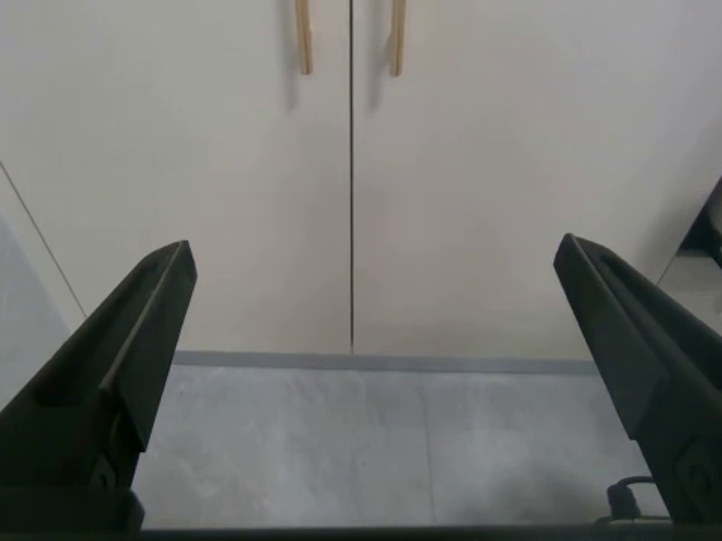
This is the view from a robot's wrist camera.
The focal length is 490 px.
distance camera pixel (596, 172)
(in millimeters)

Approximately 530 millimeters

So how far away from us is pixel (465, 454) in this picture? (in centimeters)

Approximately 74.8 centimeters

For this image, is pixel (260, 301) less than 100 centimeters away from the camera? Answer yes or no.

Yes

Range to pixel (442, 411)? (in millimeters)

Approximately 800 millimeters

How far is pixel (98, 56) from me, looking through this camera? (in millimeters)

Approximately 447 millimeters

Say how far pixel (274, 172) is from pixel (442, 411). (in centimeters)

Approximately 48.7 centimeters

